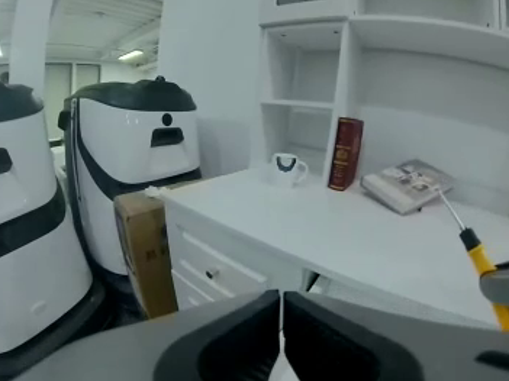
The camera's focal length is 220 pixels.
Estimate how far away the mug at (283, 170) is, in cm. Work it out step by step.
True size ≈ 11.6 cm
Edge pixels: (270, 170), (308, 170)
Size in the image = 308 − 270 = 38 px
Distance = focal length × true size ÷ size in the image = 220 × 11.6 ÷ 38 = 67.2 cm
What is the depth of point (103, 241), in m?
0.817
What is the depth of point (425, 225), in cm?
48.9
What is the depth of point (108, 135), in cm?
71.4
